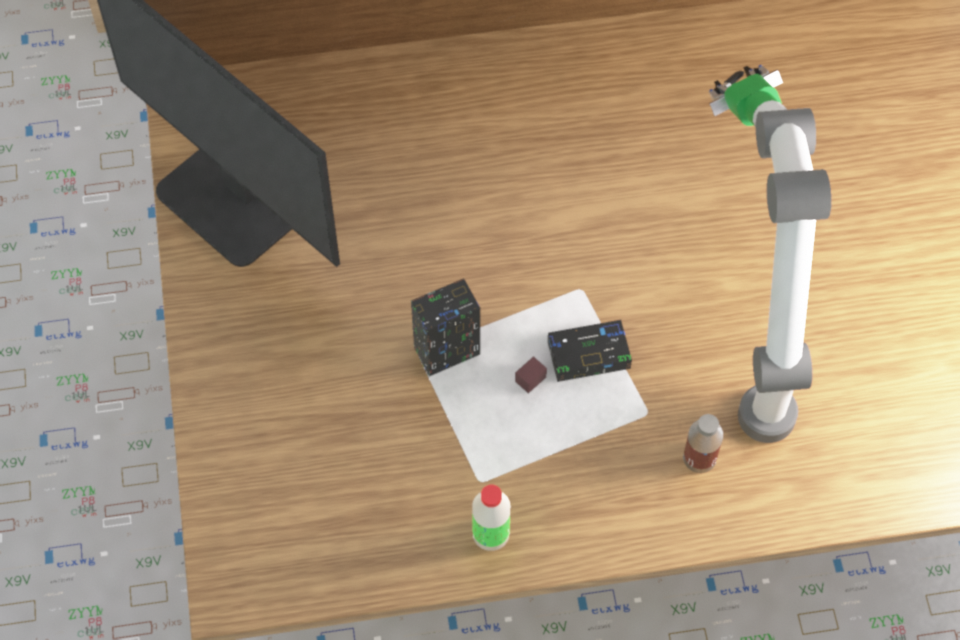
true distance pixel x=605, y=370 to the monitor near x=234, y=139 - 0.67 m
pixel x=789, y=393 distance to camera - 2.69 m
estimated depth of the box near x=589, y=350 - 2.83 m
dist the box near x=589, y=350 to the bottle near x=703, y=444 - 0.25 m
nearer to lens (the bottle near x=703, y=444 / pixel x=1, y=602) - the bottle near x=703, y=444
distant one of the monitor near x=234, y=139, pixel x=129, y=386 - pixel x=129, y=386
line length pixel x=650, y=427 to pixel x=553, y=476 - 0.17 m
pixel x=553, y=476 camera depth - 2.77 m
